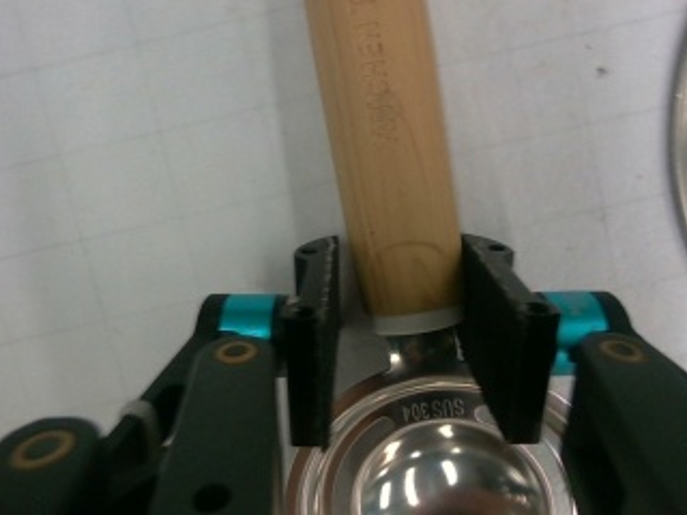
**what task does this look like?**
Grasping a wooden-handled metal utensil

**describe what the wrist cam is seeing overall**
Two black gripper fingers with teal parts sit on either side of a light wooden handle, near where it joins a shiny round metal piece stamped SUS304. Everything rests on a whitish surface marked with faint lines. The edge of another curved object is just visible at the right.

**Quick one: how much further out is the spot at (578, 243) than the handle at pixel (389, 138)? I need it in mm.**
26mm

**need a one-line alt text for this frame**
A black gripper straddles the wooden handle of a shiny metal utensil on a pale surface with faint grid lines.

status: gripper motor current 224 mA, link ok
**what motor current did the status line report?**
It reported 224 mA.

